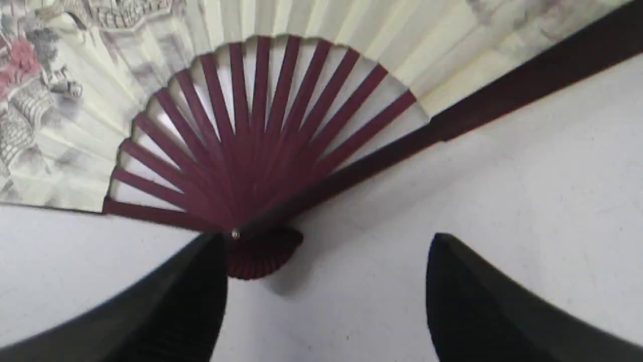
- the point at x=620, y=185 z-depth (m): 0.203
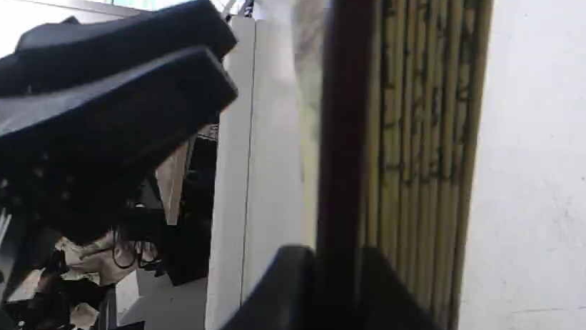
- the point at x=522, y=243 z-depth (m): 0.288
